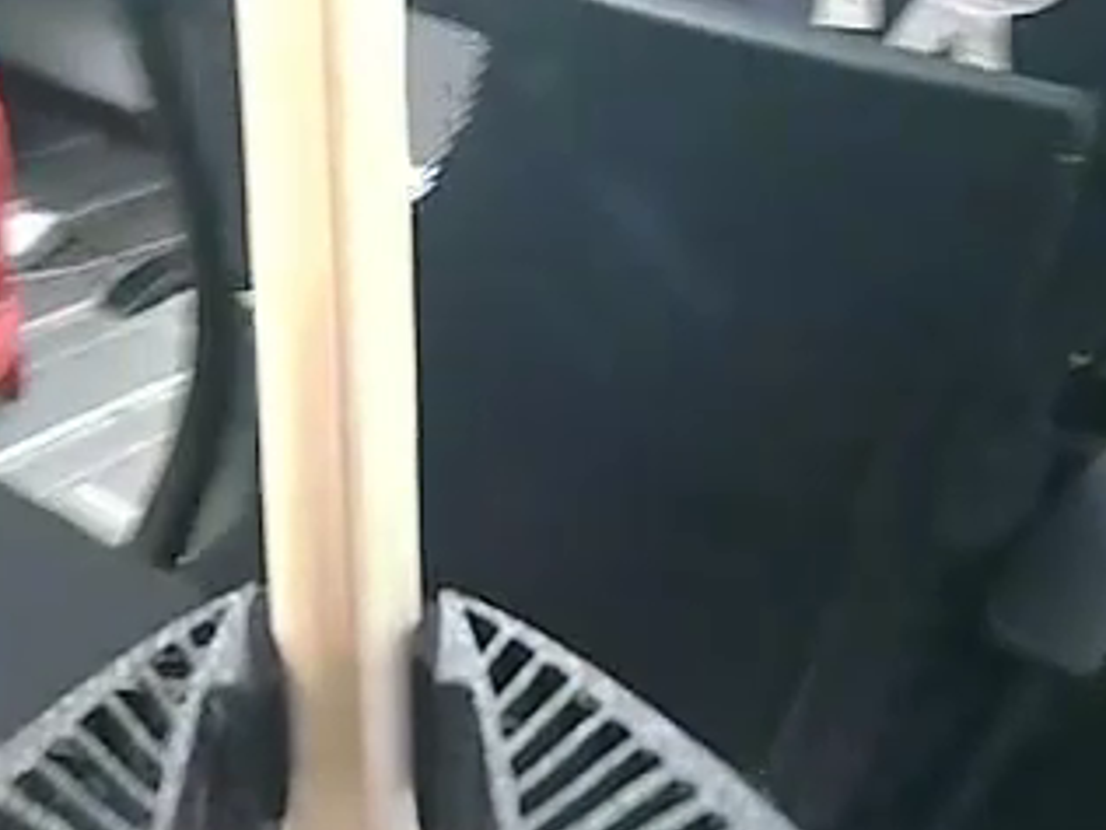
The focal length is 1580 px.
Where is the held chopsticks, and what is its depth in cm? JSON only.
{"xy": [323, 169], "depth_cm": 12.1}
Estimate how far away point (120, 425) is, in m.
1.76
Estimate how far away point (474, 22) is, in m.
0.62
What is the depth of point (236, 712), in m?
0.12
